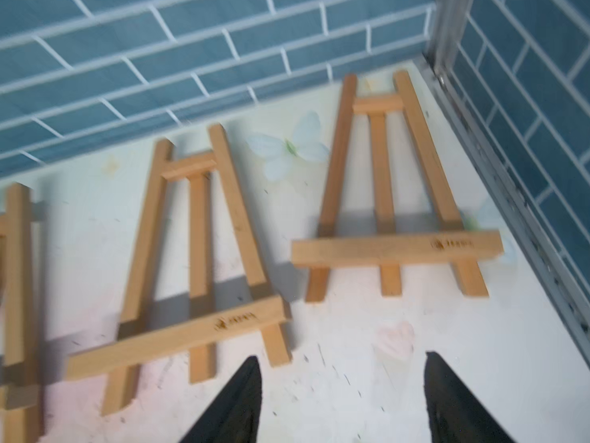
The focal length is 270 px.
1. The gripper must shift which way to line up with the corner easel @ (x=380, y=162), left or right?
Right.
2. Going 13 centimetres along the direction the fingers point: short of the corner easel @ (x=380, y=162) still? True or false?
True.
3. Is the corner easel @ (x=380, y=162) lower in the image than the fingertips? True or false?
False.
